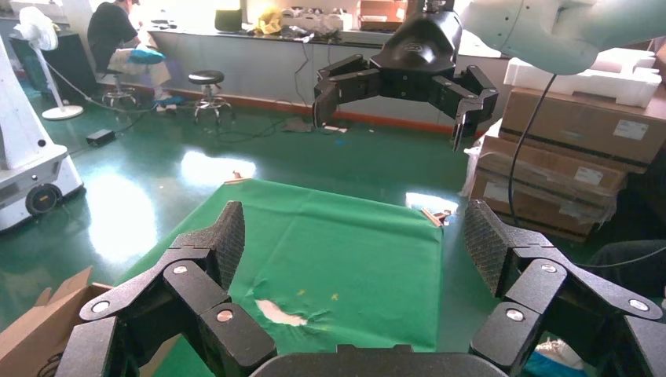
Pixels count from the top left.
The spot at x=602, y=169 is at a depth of 1.6 meters.
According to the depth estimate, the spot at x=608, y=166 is 1.6 meters from the camera.
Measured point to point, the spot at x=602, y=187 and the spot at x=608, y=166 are 0.1 meters apart.
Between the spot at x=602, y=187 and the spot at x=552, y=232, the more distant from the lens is the spot at x=552, y=232.
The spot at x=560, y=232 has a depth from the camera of 1.8 meters.
